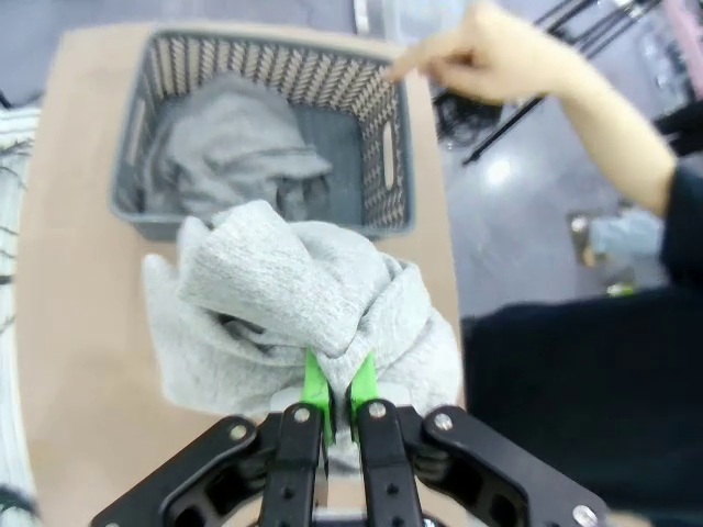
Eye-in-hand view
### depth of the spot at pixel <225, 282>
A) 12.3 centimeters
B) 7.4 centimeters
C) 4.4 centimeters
A

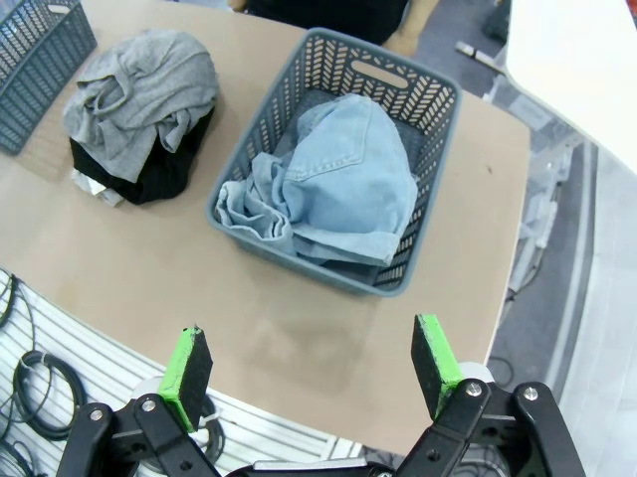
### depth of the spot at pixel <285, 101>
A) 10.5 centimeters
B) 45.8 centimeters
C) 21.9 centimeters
B

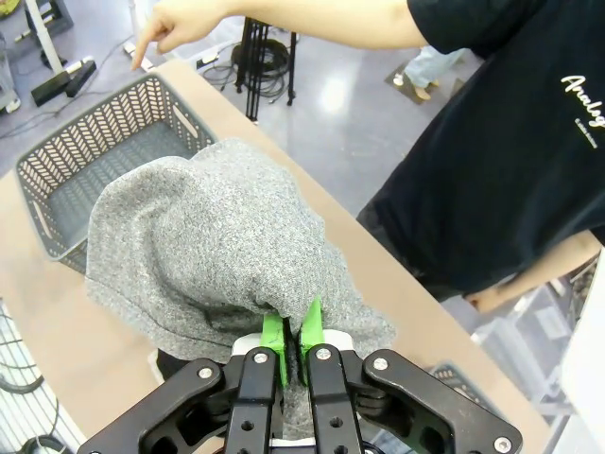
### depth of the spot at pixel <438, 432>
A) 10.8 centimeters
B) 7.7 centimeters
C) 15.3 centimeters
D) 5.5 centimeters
B

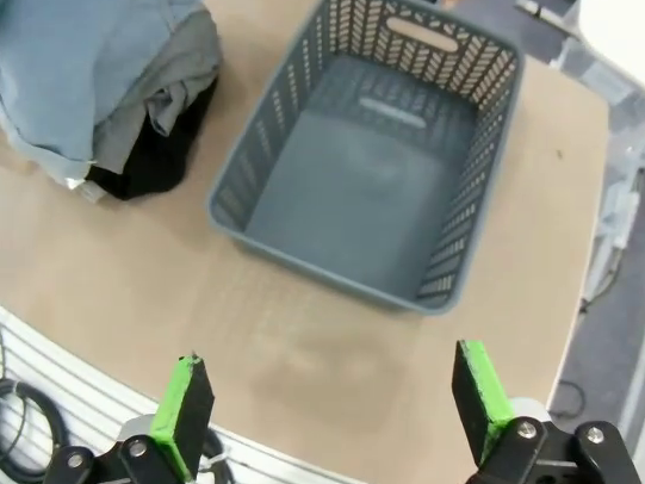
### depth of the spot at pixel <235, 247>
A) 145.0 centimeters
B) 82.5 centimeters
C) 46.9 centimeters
C

